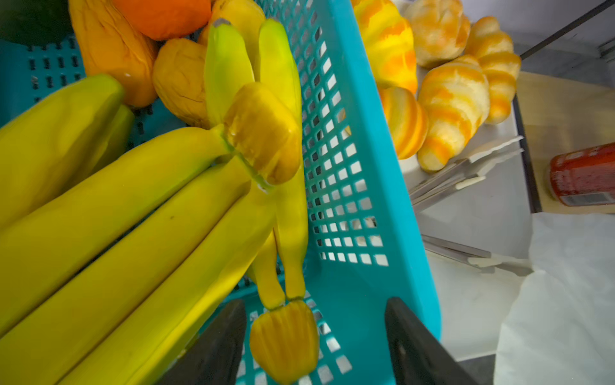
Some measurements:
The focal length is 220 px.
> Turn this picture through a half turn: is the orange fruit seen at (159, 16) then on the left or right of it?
Right
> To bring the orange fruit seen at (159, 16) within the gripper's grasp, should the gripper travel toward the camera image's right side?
No
